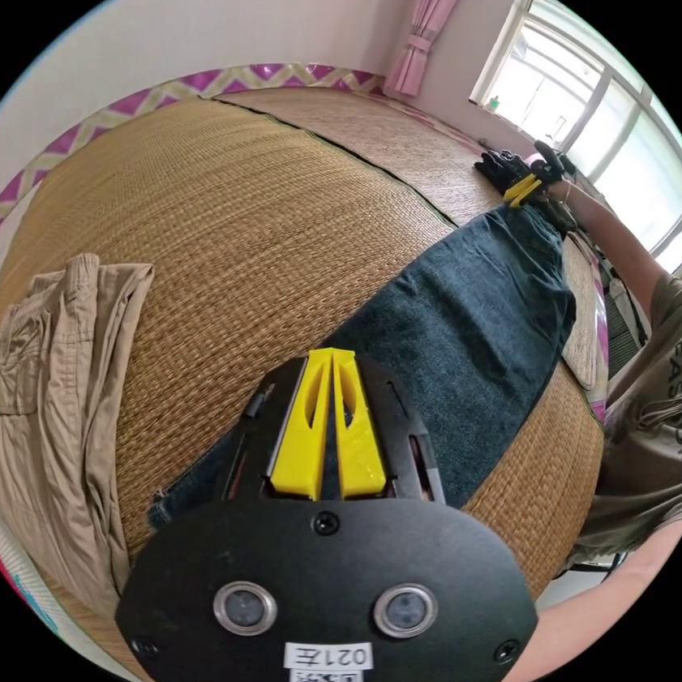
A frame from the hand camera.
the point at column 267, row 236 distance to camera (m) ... 0.391
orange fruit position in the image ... can't see any orange fruit
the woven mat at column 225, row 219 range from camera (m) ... 0.393
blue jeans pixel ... column 459, row 318
